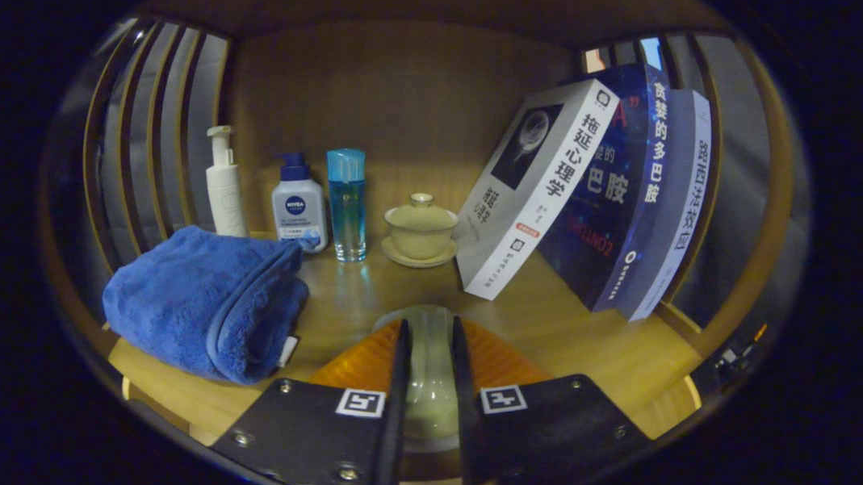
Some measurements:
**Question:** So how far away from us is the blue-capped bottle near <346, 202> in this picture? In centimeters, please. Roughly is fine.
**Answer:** 27 cm

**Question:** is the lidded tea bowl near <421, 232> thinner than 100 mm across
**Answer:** yep

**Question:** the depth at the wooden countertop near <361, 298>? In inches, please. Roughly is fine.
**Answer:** 9 in

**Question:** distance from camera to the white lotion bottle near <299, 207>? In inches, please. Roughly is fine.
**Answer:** 11 in

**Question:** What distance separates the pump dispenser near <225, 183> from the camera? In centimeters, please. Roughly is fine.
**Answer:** 24 cm

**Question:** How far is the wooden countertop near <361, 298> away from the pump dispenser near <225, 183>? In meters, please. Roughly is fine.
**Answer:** 0.22 m

